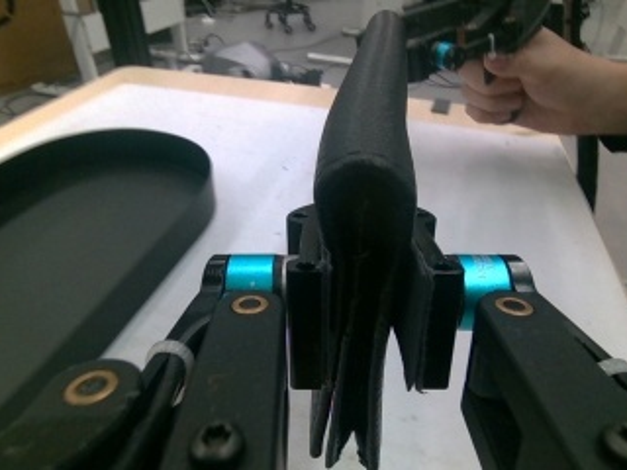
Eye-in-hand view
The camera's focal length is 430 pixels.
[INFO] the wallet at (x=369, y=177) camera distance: 77 mm
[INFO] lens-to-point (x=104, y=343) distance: 215 mm
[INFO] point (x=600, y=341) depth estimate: 227 mm
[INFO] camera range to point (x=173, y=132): 416 mm
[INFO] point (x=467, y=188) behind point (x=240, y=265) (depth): 254 mm
